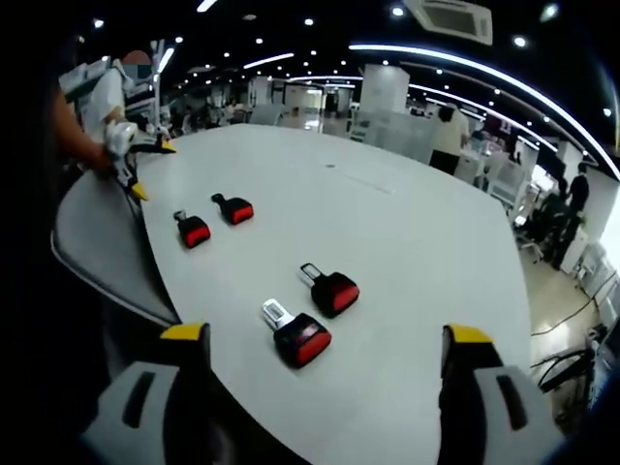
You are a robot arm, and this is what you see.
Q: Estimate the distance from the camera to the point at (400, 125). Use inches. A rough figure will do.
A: 42 inches
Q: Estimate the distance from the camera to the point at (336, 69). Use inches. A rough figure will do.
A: 191 inches
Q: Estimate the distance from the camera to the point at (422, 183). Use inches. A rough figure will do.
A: 27 inches
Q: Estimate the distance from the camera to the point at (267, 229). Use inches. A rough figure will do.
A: 15 inches
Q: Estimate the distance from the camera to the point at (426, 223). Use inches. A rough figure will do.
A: 18 inches
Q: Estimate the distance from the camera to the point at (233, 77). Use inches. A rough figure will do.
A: 179 inches
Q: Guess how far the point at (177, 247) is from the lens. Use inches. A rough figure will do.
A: 12 inches
